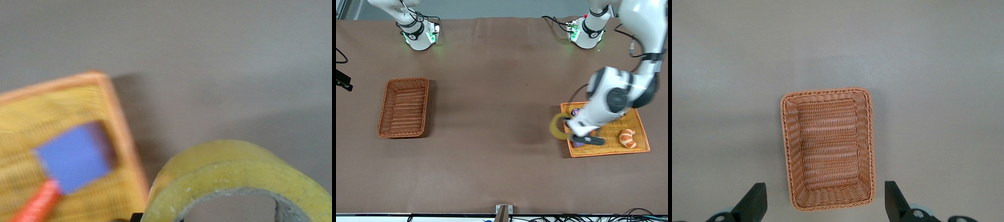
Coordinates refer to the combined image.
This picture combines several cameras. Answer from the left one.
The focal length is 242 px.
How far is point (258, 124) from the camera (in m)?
0.321
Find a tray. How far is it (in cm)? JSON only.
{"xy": [9, 135], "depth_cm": 31.8}
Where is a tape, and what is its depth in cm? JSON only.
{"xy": [244, 173], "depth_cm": 11.7}
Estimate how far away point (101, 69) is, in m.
0.306
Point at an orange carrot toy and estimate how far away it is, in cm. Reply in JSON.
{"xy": [27, 220], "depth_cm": 30.7}
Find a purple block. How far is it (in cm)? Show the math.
Location: (73, 156)
Opposite edges: (48, 173), (106, 141)
Span in pixels = √((106 - 48)² + (173 - 141)²) = 66 px
Physical span ≈ 7.2 cm
Depth = focal length × physical span / span in pixels = 242 × 7.2 / 66 = 26.4 cm
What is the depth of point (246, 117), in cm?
31.9
